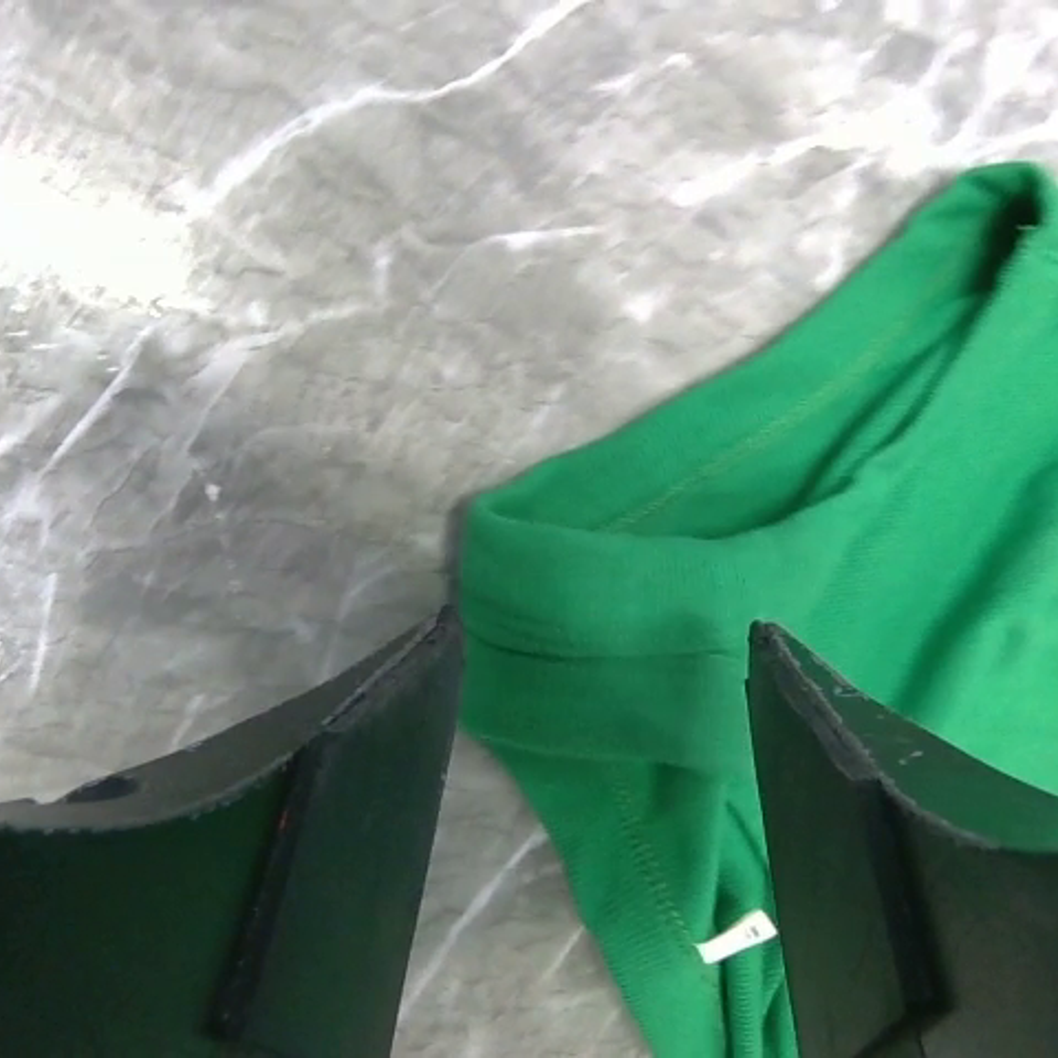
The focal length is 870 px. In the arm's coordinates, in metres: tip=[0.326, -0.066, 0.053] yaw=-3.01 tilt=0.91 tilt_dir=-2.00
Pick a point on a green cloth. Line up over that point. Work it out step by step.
Green cloth: at (1028, 479)
Spot straight below the gripper: (529, 605)
Error right in the picture ≈ 0.176 m
Error up in the picture ≈ 0.018 m
Picture right, in the arm's axes = (cos(yaw), sin(yaw)) = (cos(-3.01), sin(-3.01)) = (-0.991, -0.131)
Picture up, in the arm's axes = (-sin(yaw), cos(yaw)) = (0.131, -0.991)
Move = error right · picture right + error up · picture up = 0.176 · (-0.991, -0.131) + 0.018 · (0.131, -0.991) = (-0.172, -0.041) m
Target = tip + move = (0.326, -0.066) + (-0.172, -0.041) = (0.154, -0.107) m
Distance to move = √((-0.172)² + (-0.041)²) = 0.177 m
Lined up already (within 0.02 m)? 0.177 ≥ 0.02, so no
